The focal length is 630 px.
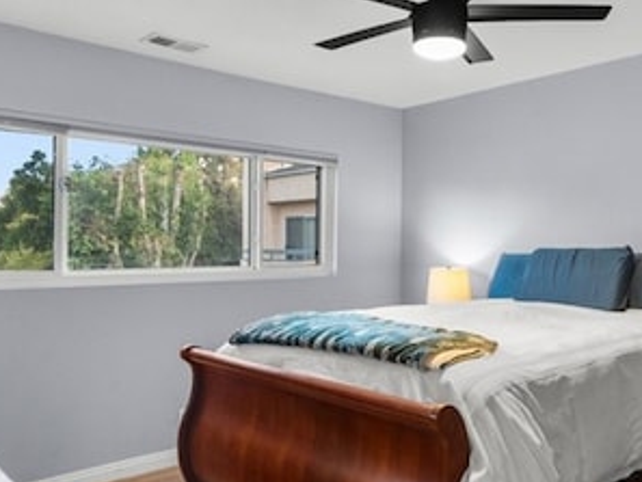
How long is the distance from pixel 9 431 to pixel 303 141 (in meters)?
2.31

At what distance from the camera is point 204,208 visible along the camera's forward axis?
414cm

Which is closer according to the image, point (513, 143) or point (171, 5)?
point (171, 5)

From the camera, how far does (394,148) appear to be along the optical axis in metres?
4.92

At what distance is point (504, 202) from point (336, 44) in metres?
2.04

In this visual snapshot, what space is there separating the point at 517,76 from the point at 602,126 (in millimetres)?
669

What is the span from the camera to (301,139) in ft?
14.4

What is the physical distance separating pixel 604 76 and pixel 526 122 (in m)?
0.61

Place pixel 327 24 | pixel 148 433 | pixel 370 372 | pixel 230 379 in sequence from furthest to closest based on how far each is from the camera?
pixel 148 433 → pixel 327 24 → pixel 230 379 → pixel 370 372

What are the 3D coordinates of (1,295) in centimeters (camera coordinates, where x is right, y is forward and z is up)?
(-149, 344, -26)

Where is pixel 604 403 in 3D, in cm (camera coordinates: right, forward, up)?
(96, 200, -55)

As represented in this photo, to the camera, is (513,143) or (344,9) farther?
(513,143)

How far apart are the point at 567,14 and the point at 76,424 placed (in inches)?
122

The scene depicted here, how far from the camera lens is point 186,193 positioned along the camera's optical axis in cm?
408

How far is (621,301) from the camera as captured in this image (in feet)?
9.88

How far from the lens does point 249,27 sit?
10.7ft

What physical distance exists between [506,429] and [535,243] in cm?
244

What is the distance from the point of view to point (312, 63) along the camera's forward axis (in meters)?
3.82

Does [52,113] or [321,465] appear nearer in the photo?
[321,465]

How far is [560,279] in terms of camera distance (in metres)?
3.31

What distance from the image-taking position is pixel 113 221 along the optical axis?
3865mm

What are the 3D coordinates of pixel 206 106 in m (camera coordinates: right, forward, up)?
(-0.65, 4.01, 0.81)

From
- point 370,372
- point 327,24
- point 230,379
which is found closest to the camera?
point 370,372
